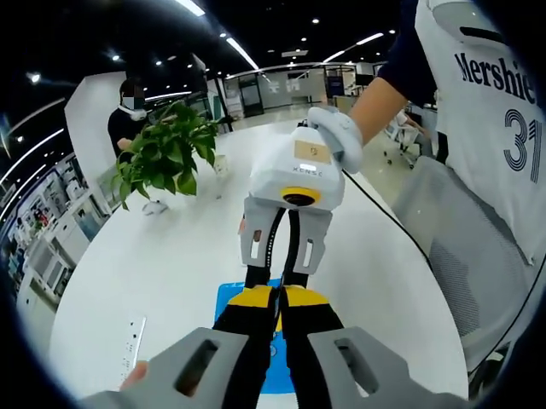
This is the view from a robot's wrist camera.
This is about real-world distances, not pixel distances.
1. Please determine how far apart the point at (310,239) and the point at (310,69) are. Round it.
The distance is about 681 centimetres.
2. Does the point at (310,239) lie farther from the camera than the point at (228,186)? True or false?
false
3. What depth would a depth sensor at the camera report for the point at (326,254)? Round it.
Depth: 33 centimetres.
